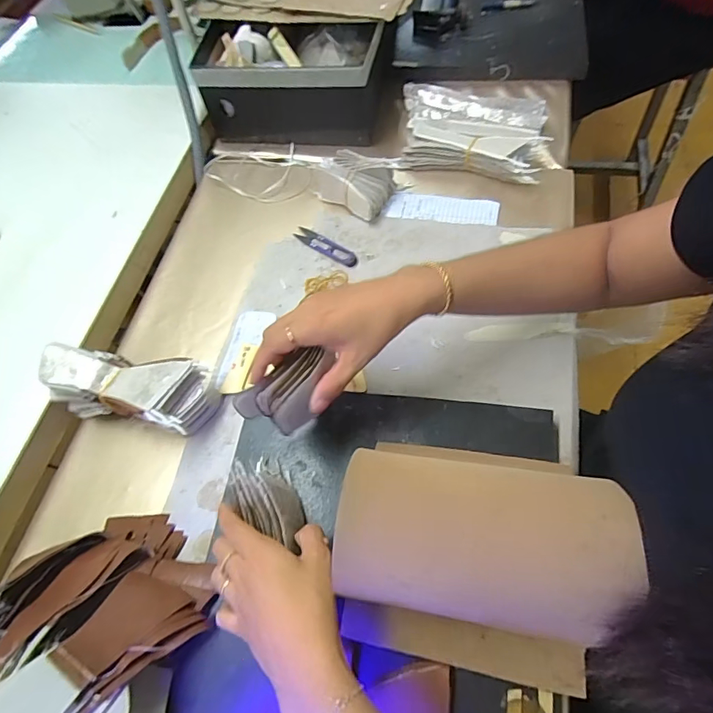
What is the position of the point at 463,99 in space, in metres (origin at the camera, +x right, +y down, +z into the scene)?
(0.157, -0.375, 0.638)

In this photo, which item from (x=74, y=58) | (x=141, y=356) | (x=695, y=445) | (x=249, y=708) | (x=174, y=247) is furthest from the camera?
(x=74, y=58)

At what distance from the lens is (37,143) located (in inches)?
27.83

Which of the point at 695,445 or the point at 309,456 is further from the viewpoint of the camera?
the point at 309,456

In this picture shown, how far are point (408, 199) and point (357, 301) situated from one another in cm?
29.1

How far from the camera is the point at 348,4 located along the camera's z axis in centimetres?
59.2

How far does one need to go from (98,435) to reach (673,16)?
4.033 ft

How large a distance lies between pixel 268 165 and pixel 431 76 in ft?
0.956

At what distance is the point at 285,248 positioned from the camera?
57.9cm

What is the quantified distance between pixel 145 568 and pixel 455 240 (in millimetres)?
487

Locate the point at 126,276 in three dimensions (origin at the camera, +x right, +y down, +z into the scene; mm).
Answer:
(-303, -106, 577)

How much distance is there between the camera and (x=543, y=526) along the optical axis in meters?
0.269

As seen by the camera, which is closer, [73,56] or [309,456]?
[309,456]

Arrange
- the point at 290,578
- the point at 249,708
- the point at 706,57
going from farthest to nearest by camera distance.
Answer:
1. the point at 706,57
2. the point at 249,708
3. the point at 290,578

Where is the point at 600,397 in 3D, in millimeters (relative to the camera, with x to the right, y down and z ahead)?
(364, 62, 653)

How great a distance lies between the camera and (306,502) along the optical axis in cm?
41.1

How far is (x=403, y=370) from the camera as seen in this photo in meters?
0.482

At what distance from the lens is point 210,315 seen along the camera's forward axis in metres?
0.554

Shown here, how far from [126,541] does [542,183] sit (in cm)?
62.1

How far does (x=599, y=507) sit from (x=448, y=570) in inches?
3.99

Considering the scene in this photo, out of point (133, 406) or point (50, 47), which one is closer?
point (133, 406)

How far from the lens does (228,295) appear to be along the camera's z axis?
0.563m

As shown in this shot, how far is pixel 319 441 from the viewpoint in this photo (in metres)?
0.435
